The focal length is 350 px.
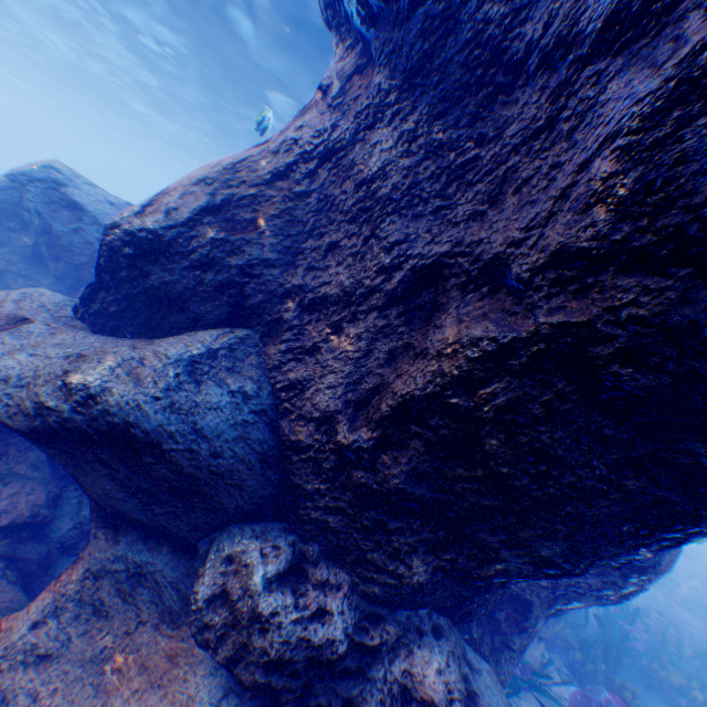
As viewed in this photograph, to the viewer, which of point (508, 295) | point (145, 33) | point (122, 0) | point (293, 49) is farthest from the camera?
point (145, 33)

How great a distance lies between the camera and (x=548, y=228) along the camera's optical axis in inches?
85.6

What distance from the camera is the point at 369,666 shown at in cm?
305

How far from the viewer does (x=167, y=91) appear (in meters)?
21.4

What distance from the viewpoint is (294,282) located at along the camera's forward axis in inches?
153

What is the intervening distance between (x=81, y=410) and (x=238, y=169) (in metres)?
3.04

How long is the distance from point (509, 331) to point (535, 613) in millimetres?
4657

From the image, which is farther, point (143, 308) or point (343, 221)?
point (143, 308)

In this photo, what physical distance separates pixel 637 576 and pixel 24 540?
791cm

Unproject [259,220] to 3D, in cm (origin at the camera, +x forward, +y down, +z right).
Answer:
(396, -149, -106)

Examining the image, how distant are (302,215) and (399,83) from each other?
155cm

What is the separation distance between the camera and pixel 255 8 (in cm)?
1139

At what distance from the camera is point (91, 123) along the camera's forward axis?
135 feet

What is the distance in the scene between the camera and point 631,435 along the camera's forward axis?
2146 mm

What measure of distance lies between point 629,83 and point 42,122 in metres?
86.1

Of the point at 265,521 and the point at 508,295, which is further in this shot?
the point at 265,521

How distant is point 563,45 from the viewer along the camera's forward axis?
2230 millimetres

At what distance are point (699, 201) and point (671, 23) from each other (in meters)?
0.94

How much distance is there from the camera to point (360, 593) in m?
3.30

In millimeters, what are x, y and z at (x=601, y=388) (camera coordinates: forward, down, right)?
(2082, 205, 1461)

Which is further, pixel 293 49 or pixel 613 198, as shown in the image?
pixel 293 49

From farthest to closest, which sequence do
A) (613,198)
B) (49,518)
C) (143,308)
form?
(49,518) > (143,308) > (613,198)

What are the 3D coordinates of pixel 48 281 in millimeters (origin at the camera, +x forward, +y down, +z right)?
(7945, -1626, -6865)
